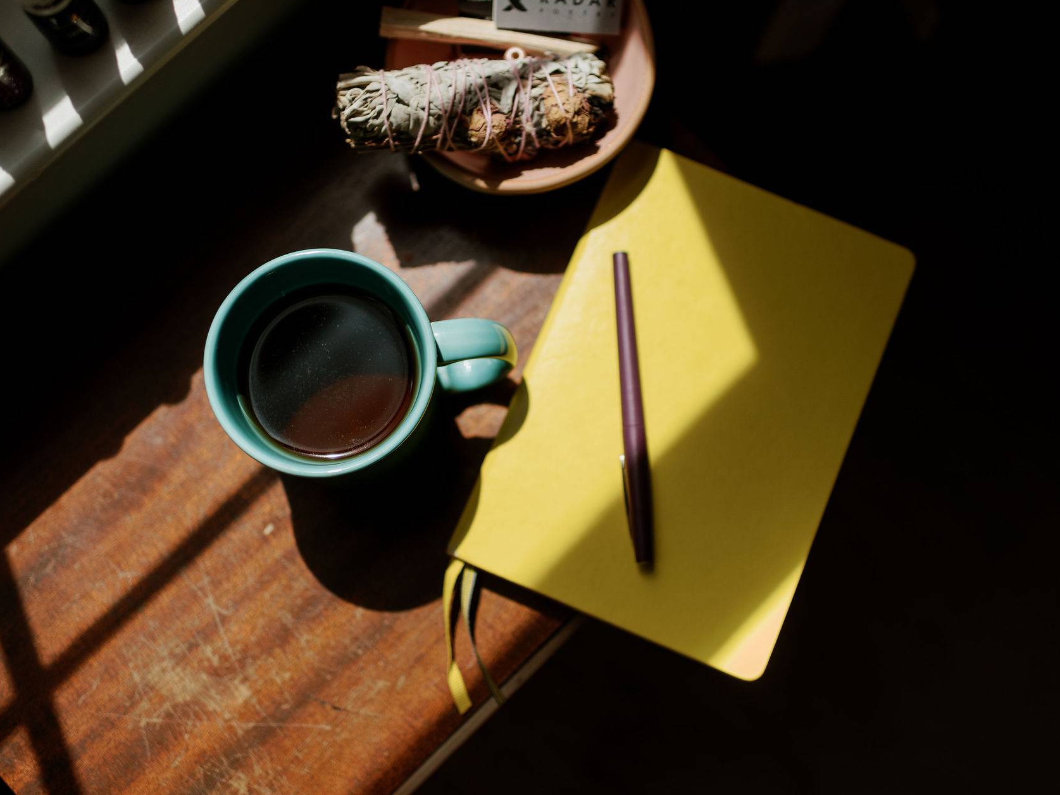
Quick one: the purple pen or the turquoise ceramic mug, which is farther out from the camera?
The purple pen.

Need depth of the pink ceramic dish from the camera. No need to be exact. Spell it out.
Four hundred thirty-five millimetres.

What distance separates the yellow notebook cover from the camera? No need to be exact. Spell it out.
Four hundred forty-eight millimetres.

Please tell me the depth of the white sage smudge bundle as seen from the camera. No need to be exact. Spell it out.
Four hundred twenty millimetres.

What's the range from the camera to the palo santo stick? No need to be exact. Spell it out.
Four hundred forty-two millimetres.

